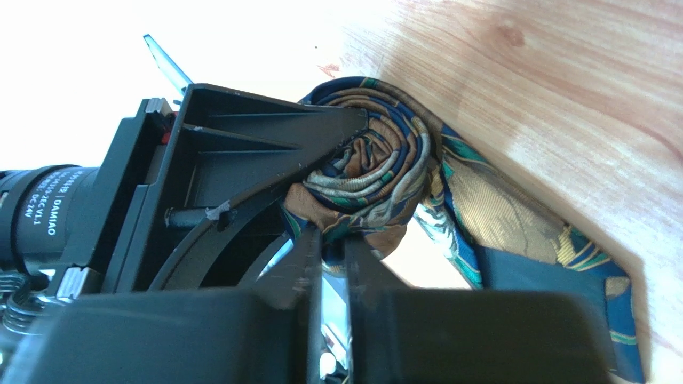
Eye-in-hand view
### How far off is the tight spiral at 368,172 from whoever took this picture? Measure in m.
About 0.14 m.

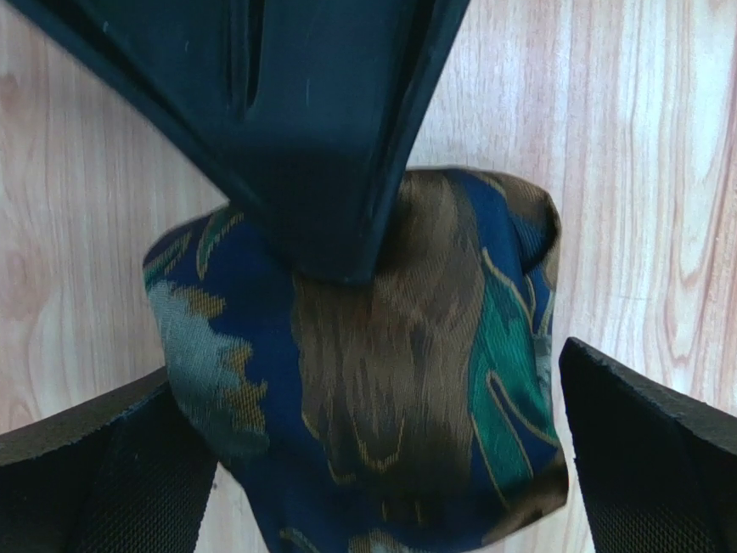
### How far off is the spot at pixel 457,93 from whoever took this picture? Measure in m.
About 0.15 m.

